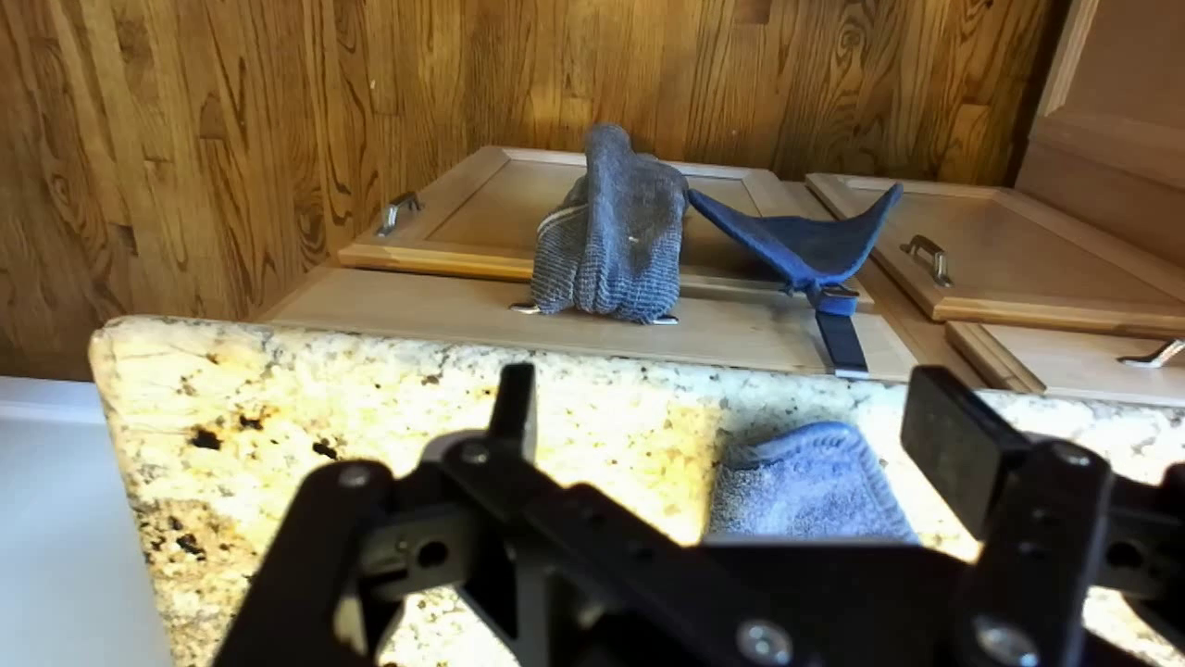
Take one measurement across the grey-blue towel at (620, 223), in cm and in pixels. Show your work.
Physical size ~ 11.6 cm
Endpoints: (548, 215), (683, 230)
Size in pixels = sqrt((683 - 548)**2 + (230 - 215)**2) = 136 px
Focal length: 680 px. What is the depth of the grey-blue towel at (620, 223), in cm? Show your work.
Depth = focal length * physical size / size in pixels = 680 * 11.6 / 136 = 58.0 cm
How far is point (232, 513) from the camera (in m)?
0.46
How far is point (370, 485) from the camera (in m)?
0.10
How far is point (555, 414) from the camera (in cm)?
41.1
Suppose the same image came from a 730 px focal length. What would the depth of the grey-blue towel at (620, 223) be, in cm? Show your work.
Depth = focal length * physical size / size in pixels = 730 * 11.6 / 136 = 62.3 cm
